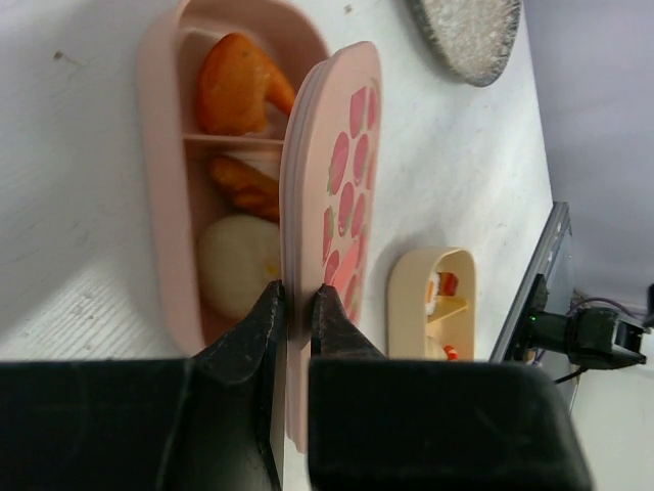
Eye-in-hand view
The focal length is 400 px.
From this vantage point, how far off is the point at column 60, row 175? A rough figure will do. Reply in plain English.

The point at column 60, row 175 sits about 17 centimetres away.

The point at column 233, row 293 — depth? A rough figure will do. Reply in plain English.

That's 20 centimetres.

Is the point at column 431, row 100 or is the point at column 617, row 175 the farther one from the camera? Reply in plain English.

The point at column 617, row 175 is further.

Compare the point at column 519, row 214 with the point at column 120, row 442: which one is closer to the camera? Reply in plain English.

It looks like the point at column 120, row 442 is nearer.

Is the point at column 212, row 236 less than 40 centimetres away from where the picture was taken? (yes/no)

Yes

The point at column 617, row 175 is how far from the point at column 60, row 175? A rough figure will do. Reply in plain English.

Around 84 centimetres.

